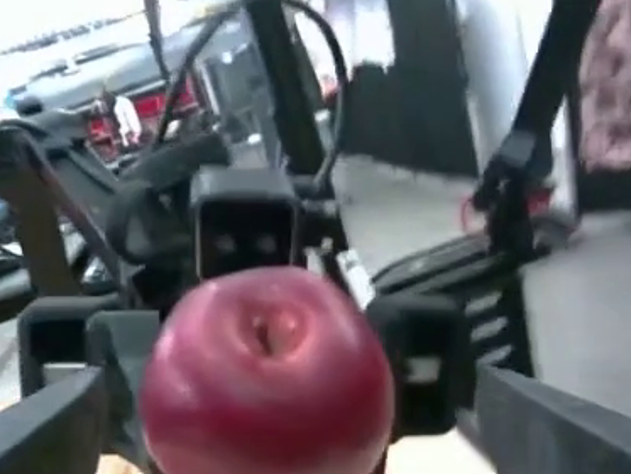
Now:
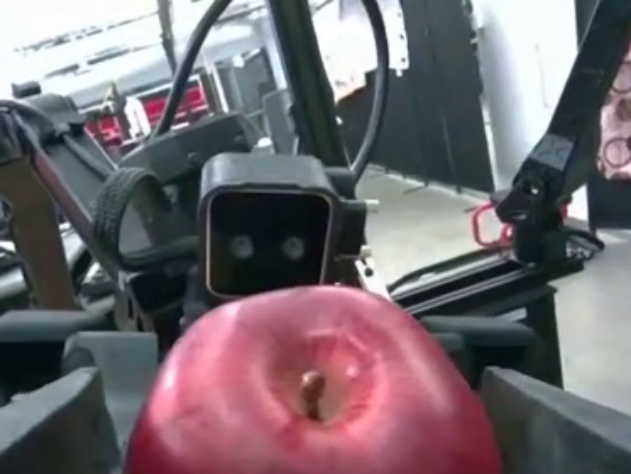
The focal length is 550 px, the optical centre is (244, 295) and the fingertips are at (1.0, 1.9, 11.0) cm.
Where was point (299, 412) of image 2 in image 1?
[258, 350]
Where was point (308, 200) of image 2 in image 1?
[277, 206]
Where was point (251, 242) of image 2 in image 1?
[233, 240]
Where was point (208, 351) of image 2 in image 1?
[196, 314]
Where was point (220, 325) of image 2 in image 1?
[204, 297]
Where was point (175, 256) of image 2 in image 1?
[170, 253]
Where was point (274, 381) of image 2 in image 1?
[242, 332]
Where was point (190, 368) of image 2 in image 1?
[181, 334]
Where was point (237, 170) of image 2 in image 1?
[219, 182]
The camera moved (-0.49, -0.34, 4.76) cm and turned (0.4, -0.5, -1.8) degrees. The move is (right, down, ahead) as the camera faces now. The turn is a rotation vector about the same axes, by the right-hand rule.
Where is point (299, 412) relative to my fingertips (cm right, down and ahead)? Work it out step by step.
In image 1: (258, 350)
Lens distortion: small
Corrected for the turn = (258, 350) rotated by (-0.4, 0.5, 1.8) degrees = (261, 354)
Parallax in y = 354 − 412 = -58 px
Pixels from centre = 354 − 295 = 59 px
Depth = (focal length × move down − pixels from centre × move ahead) / parallax = (550 × (-0.34) − 59 × 4.76) / (-58) = (-187 − 280.84) / (-58) = -467.84 / (-58) = 8.1 cm
Right of the camera = (x − centre x) × depth / focal length = (299 − 244) × 8.1 / 550 = 0.8 cm
Down from the camera = (y − centre y) × depth / focal length = (412 − 295) × 8.1 / 550 = 1.7 cm
From the fingertips = (right, down, depth) − fingertips = (0.8, 1.7, 8.1) − (1.0, 1.9, 11.0) = (-0.2, -0.2, -2.9) cm
Between the fingers? maybe
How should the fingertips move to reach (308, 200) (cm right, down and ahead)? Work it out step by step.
In image 1: (277, 206)
Lens distortion: small
Corrected for the turn = (277, 206) rotated by (-0.4, 0.5, 1.8) degrees = (284, 211)
Parallax in x = 284 − 308 = -24 px
Pixels from centre = 284 − 244 = 40 px
Depth = (focal length × move right − pixels from centre × move ahead) / parallax = (550 × (-0.49) − 40 × 4.76) / (-24) = (-269.5 − 190.4) / (-24) = -459.9 / (-24) = 19.2 cm
Right of the camera = (x − centre x) × depth / focal length = (308 − 244) × 19.2 / 550 = 2.2 cm
Down from the camera = (y − centre y) × depth / focal length = (200 − 295) × 19.2 / 550 = -3.3 cm
From the fingertips = (right, down, depth) − fingertips = (2.2, -3.3, 19.2) − (1.0, 1.9, 11.0) = (1.2, -5.2, 8.2) cm
Between the fingers? no
